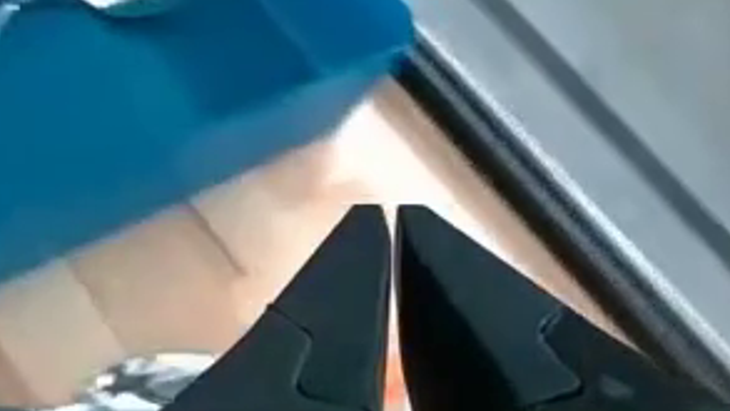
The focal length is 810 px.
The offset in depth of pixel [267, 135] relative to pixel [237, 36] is -2.6 inches.
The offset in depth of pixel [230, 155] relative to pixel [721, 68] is -63.4 inches.
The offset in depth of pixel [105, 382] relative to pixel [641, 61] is -61.6 inches.
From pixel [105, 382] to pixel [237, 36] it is 7.1 inches.
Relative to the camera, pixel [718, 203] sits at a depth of 66.5 inches.
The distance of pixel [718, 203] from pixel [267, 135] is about 61.6 inches.
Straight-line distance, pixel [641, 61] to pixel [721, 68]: 9.1 inches.
